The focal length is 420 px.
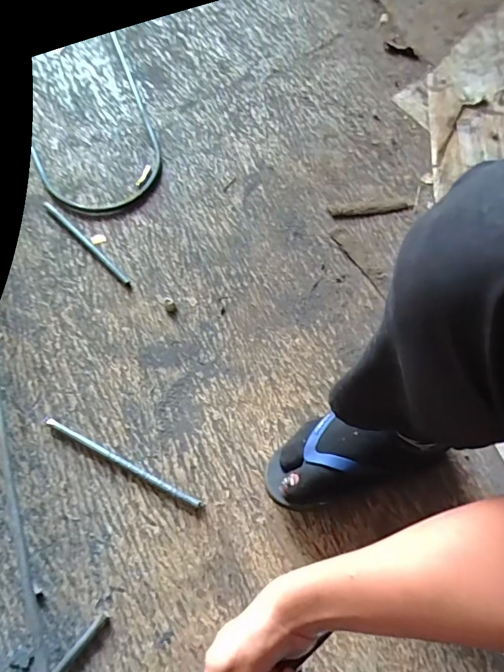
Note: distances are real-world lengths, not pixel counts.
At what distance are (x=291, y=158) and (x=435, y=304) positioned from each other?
690mm

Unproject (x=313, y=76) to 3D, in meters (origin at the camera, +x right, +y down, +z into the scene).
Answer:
(0.137, -0.580, 0.934)

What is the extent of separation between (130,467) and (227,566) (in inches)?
7.20

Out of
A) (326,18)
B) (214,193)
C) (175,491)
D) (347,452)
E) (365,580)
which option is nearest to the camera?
(365,580)

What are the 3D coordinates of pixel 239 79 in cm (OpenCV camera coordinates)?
(-2.9, -57.3, 93.3)

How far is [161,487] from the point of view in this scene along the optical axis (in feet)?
1.880

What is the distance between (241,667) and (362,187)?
726 mm

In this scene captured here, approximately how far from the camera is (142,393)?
63.5 centimetres

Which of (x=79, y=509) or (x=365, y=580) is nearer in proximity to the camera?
(x=365, y=580)

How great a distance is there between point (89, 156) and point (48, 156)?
0.262ft

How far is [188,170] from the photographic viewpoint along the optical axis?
81.6cm

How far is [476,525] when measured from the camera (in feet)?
0.864

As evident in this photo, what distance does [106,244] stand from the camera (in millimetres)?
744

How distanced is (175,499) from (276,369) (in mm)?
234

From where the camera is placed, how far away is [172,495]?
570 millimetres

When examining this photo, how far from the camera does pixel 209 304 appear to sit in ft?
2.272

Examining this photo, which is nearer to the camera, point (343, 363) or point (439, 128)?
point (343, 363)

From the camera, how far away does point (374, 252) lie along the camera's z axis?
2.358ft

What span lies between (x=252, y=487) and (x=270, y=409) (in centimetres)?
11.3

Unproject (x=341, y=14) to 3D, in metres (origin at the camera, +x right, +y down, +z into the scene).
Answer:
(0.227, -0.820, 1.065)

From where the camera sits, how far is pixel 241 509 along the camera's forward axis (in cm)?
56.6

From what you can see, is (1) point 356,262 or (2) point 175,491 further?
(1) point 356,262

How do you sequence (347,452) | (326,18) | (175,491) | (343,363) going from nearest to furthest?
(347,452), (175,491), (343,363), (326,18)
